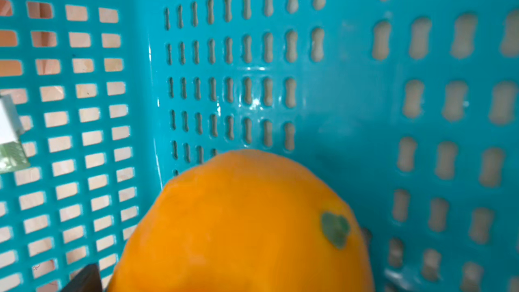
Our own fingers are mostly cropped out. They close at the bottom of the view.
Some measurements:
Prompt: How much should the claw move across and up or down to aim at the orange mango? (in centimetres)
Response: 0 centimetres right, then 4 centimetres up.

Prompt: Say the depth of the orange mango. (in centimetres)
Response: About 6 centimetres.

